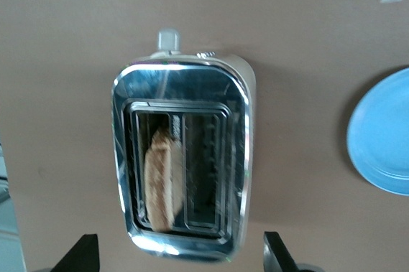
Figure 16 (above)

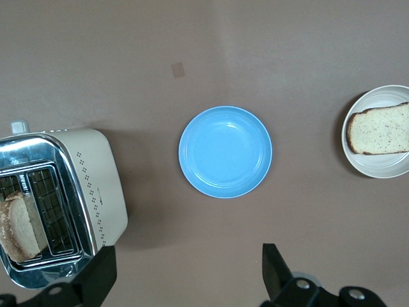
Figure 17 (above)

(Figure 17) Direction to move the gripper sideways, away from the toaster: right.
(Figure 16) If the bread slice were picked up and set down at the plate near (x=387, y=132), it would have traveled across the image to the right.
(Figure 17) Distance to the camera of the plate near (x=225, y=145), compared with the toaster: farther.
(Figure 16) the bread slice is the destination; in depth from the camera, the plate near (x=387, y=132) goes closer
